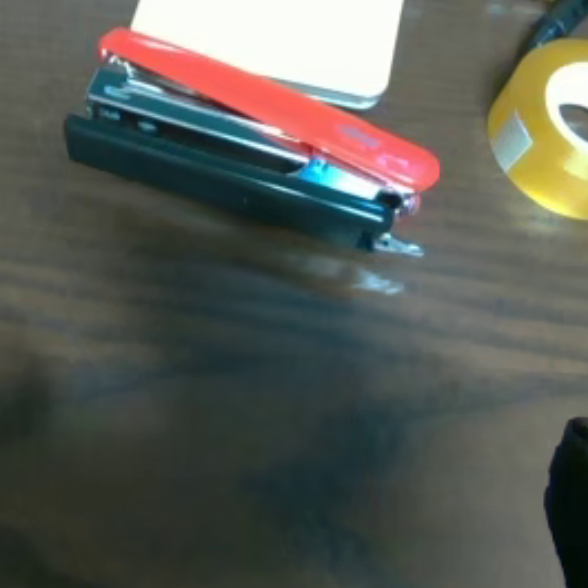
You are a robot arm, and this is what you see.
What's the physical length of the stapler seen at (200, 129), in cm? Reply in plain English.
The longest measurement of the stapler seen at (200, 129) is around 9.6 centimetres.
How wide does the hand have to open to take the stapler seen at (200, 129), in cm? Reply in plain English.
The real width of the stapler seen at (200, 129) is roughly 3.7 centimetres.
What depth would a depth sensor at the camera report for the stapler seen at (200, 129), in cm? Reply in plain English.
The z-distance from the camera to the stapler seen at (200, 129) is 19.7 centimetres.
